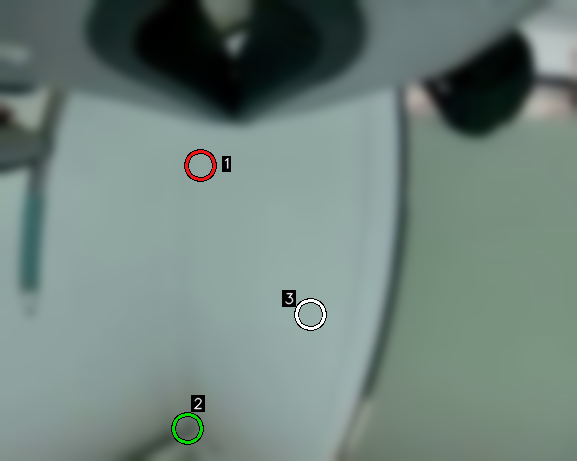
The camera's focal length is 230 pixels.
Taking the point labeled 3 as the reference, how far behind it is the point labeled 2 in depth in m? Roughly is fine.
0.38

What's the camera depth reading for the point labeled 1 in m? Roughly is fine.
1.15

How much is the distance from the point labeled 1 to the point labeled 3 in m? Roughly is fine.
0.92

